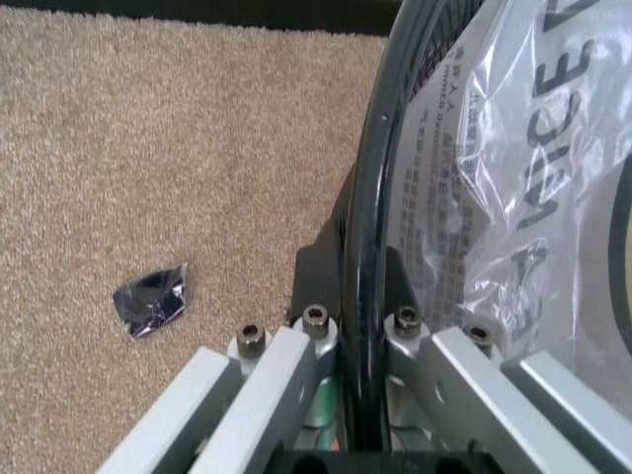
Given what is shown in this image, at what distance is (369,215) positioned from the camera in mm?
91

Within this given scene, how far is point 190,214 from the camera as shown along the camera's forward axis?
307mm

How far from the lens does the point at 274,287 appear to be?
0.316m

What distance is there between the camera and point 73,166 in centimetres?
28.9

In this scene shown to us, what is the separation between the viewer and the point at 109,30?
31.3 cm

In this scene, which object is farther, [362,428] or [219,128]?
[219,128]

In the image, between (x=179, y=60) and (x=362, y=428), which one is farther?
(x=179, y=60)

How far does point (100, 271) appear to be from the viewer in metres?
0.282

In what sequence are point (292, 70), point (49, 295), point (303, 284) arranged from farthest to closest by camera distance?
1. point (292, 70)
2. point (49, 295)
3. point (303, 284)

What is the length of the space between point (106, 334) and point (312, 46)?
30.0 centimetres

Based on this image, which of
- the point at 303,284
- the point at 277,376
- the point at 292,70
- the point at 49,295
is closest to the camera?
the point at 277,376

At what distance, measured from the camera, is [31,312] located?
265mm

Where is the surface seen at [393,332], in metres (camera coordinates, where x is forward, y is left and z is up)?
(0.092, -0.022, -0.020)

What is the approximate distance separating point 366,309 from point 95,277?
0.281 meters

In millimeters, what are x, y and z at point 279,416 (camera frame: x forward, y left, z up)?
(68, 7, -28)

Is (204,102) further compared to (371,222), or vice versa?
(204,102)

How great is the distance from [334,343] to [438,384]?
1.09 inches

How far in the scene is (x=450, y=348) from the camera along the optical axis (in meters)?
0.077

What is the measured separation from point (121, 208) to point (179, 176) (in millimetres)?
55

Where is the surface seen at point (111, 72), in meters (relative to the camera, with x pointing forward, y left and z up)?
(0.308, 0.197, 0.122)

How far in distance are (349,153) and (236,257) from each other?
149 mm

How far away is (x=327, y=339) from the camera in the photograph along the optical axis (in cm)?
9.0

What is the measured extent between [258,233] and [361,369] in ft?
0.793
